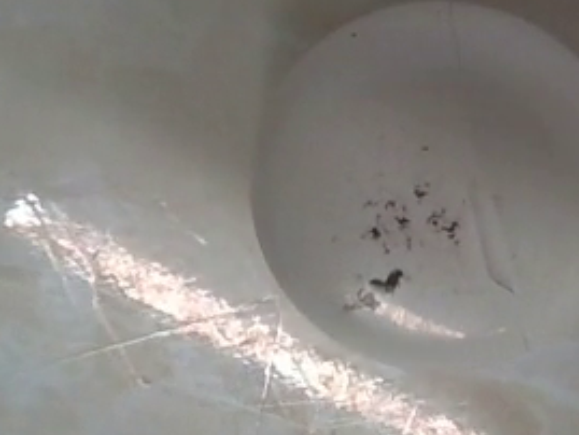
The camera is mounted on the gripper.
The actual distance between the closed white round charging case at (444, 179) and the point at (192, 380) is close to sixty-two millimetres.
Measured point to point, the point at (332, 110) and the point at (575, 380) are sixty-one millimetres apart.
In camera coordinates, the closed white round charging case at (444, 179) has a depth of one hundred millimetres.
